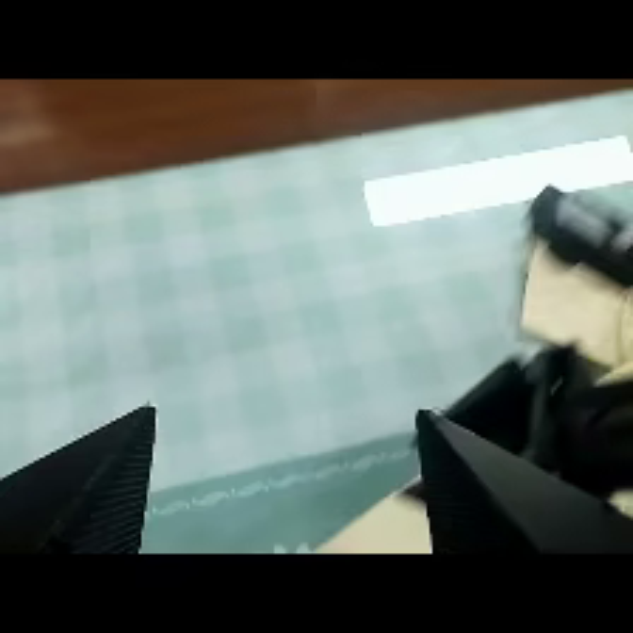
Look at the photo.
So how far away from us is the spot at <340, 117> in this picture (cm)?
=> 77.6 centimeters from the camera.
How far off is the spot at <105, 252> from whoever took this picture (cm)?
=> 69.5 centimeters, roughly.
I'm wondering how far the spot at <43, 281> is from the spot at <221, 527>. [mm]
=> 306 millimeters or so.
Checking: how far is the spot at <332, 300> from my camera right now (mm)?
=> About 671 millimeters.
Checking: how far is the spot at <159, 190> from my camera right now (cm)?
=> About 73.2 centimeters from the camera.
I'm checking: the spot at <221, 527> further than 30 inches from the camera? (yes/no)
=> No
